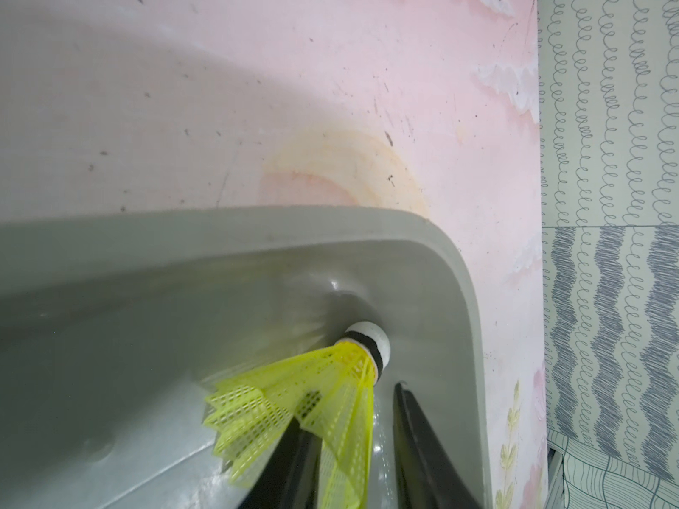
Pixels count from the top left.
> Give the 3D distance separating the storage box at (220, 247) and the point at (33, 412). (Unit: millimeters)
78 millimeters.
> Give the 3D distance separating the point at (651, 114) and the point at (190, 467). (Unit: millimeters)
544 millimeters.
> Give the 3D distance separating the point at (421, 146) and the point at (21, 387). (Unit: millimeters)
203 millimeters.
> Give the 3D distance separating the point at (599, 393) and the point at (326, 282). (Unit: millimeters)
548 millimeters.
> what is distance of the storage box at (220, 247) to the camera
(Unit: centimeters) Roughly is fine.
5 centimeters.
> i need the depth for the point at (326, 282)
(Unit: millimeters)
135 millimeters.
